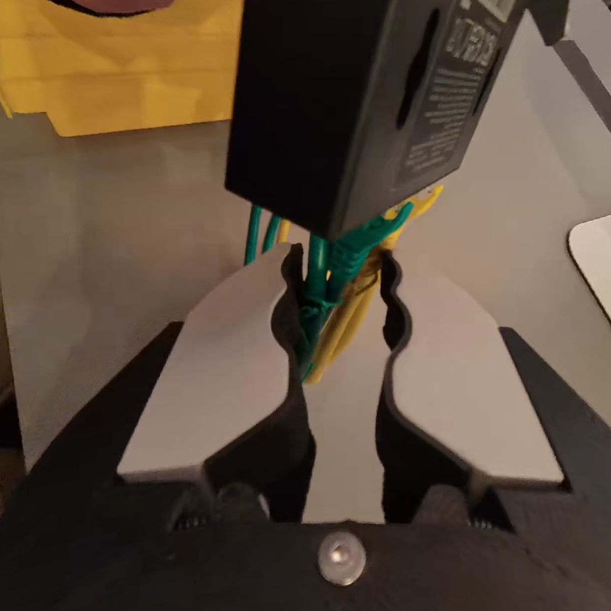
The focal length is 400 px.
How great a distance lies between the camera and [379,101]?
5.2 cm

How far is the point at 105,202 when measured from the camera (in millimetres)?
253

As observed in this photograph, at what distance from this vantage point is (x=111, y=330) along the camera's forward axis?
230 mm

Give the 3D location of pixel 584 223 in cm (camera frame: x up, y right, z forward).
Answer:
(7.7, 26.3, 35.0)

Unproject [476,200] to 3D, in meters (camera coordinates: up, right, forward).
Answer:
(0.092, 0.150, 0.331)

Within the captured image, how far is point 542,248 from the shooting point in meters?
0.331

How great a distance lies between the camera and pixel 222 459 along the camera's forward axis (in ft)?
0.220

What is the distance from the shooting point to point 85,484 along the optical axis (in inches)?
2.57

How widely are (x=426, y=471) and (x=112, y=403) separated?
57mm

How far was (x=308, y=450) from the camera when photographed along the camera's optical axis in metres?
0.232

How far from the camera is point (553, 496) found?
59mm

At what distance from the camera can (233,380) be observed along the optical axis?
8.0cm

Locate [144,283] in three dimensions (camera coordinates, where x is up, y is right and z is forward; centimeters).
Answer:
(1.4, -9.2, 24.3)
